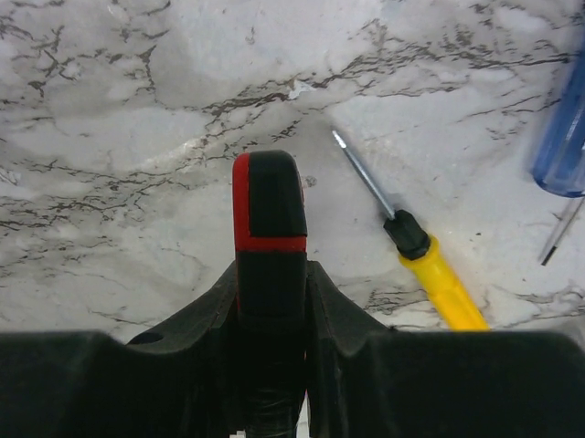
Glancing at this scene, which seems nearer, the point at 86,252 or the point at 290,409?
the point at 290,409

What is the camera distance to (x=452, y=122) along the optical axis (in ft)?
0.457

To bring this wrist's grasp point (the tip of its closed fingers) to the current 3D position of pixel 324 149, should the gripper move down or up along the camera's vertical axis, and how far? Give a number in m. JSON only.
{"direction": "up", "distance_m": 0.049}

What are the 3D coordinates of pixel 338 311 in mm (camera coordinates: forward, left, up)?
(88, -11, -22)

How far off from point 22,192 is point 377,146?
5.88 inches

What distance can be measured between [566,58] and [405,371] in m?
0.150

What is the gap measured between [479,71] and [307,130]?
6.6 cm

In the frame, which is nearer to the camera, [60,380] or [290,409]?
[60,380]

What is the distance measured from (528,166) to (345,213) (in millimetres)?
79

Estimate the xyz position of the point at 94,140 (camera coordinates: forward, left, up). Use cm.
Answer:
(13.9, 7.8, 3.2)

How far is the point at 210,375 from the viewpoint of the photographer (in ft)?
0.231

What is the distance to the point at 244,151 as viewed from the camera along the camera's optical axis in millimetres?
143

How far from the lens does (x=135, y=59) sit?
0.124 meters

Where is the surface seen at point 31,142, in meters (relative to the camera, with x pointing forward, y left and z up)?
(0.139, 0.103, 0.031)

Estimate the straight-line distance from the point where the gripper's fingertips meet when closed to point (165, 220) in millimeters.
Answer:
56

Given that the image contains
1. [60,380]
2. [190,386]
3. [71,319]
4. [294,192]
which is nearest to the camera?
[60,380]

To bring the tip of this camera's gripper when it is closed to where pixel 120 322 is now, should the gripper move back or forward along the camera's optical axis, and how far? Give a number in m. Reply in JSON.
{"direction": "forward", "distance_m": 0.043}

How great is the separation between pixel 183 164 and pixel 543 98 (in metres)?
0.143

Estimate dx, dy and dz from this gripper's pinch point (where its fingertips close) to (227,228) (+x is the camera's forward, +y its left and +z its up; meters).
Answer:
(0.013, 0.025, 0.016)

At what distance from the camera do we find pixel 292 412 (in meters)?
0.103

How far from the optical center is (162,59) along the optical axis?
12.4 cm

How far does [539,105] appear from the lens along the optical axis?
0.137 m

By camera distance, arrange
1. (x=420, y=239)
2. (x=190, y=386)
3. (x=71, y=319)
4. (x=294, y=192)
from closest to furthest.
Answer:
(x=190, y=386) → (x=294, y=192) → (x=420, y=239) → (x=71, y=319)

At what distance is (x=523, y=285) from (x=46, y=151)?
232 millimetres

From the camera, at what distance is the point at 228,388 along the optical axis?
0.285 feet

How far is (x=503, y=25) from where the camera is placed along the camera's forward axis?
12.2cm
